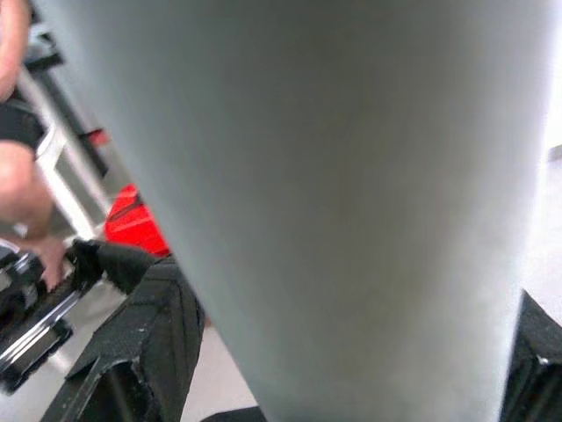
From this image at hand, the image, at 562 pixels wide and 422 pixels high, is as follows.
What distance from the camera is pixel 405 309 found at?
0.055 meters

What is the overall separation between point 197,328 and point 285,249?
1.73 inches

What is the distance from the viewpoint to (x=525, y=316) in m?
0.065

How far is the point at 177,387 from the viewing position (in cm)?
7.2

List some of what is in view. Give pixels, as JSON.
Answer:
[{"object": "person", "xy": [18, 113]}]

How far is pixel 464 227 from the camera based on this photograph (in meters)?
0.049

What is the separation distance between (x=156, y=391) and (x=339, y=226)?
0.154ft

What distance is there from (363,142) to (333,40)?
0.013 m

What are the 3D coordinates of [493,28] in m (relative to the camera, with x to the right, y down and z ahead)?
(0.026, -0.022, 0.043)

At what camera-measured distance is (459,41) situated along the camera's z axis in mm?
43

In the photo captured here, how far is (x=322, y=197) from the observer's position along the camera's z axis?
4.7 cm

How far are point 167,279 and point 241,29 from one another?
0.059 m

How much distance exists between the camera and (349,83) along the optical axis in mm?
44

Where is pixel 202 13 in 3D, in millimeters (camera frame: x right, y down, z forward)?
(-8, -19, 35)

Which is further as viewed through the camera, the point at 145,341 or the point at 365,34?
the point at 145,341

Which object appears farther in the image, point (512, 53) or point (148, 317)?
point (148, 317)

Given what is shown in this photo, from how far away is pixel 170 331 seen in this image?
71 millimetres

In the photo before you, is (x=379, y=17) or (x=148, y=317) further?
(x=148, y=317)
